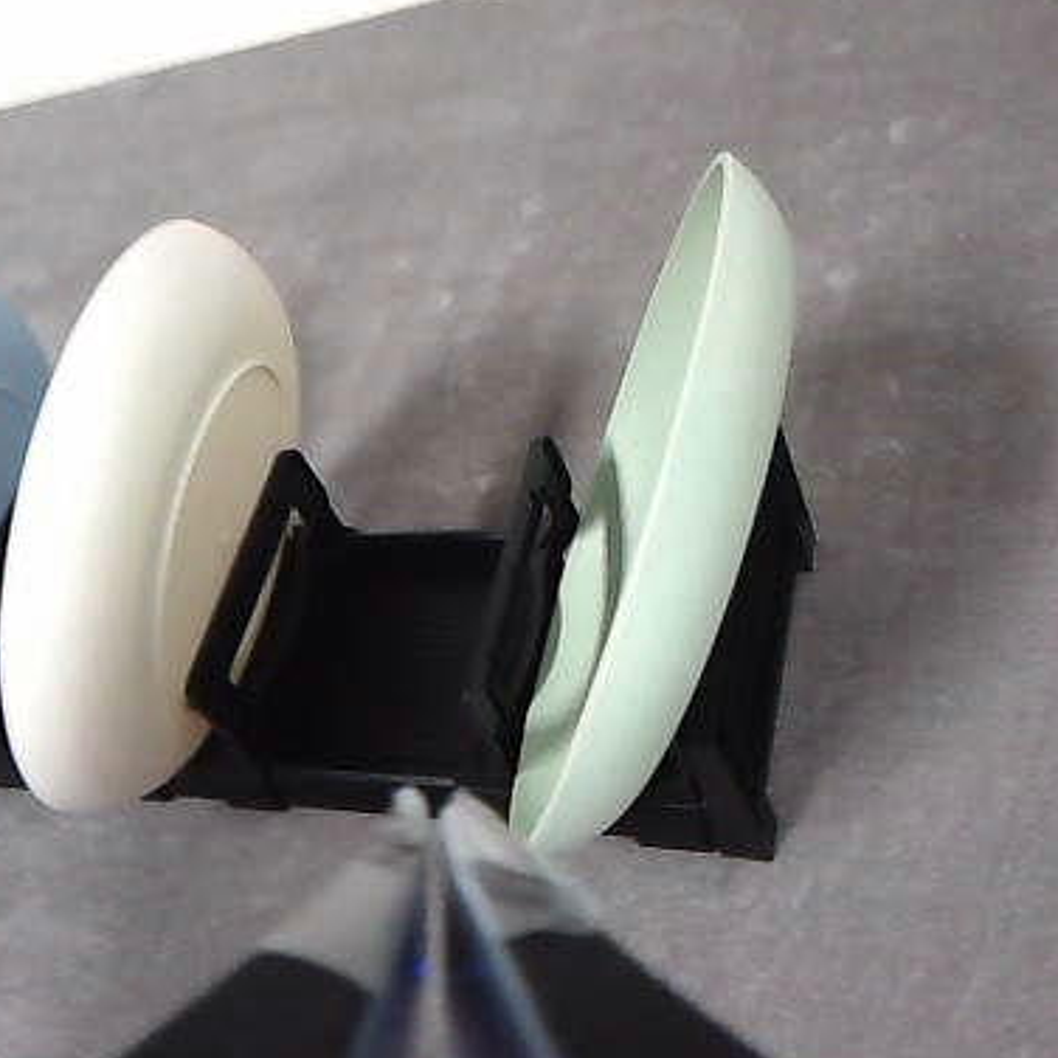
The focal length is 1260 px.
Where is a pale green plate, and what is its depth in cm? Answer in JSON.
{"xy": [699, 409], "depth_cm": 27.0}
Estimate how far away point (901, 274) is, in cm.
48.9
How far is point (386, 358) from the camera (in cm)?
58.6
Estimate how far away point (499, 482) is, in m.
0.515
